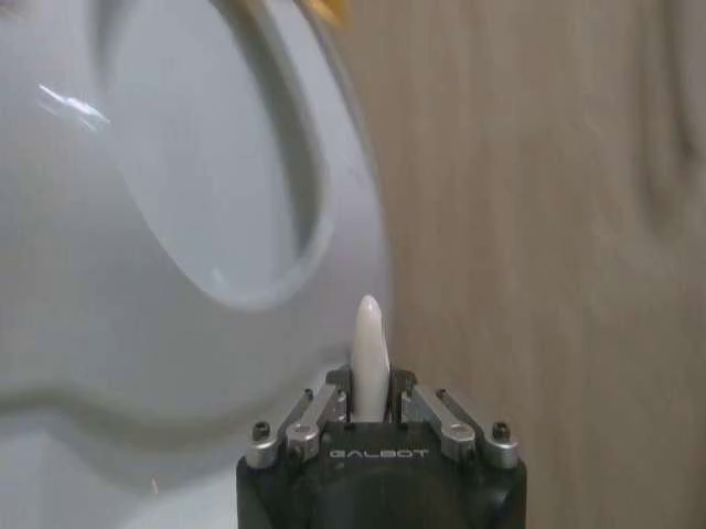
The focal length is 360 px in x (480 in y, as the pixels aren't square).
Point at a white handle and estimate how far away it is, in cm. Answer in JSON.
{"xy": [368, 349], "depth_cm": 19.3}
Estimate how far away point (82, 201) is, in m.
0.192
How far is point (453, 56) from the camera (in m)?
0.713
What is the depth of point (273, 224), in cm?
36.8
